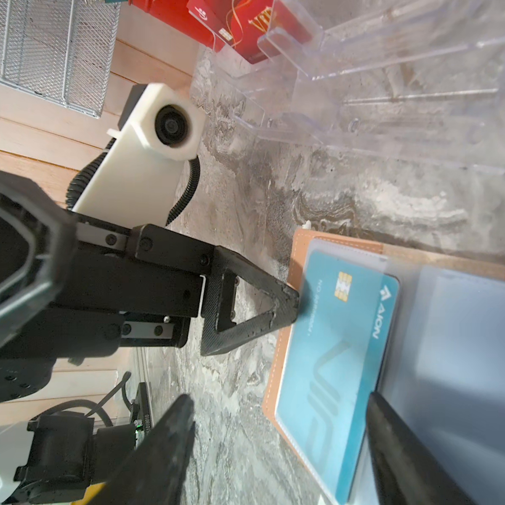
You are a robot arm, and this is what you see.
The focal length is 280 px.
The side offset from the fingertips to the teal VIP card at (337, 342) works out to 1.0 in right.
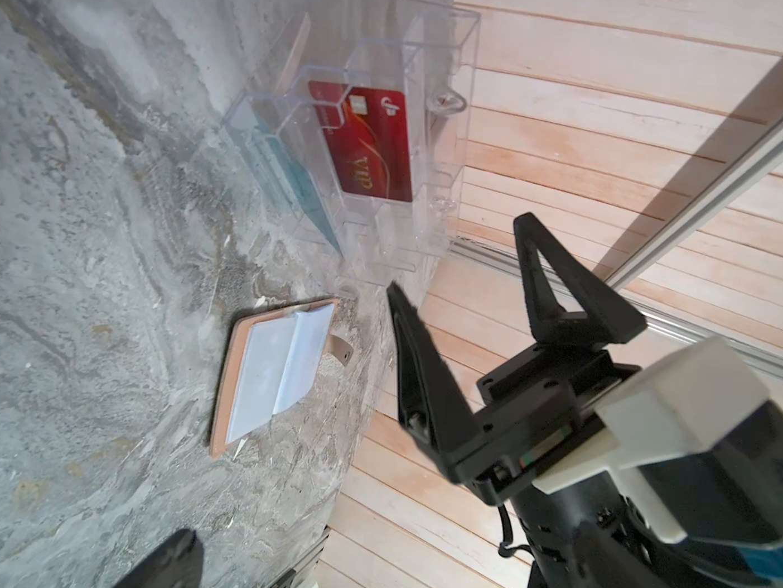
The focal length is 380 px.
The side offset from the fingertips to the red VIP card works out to 0.3 in left.
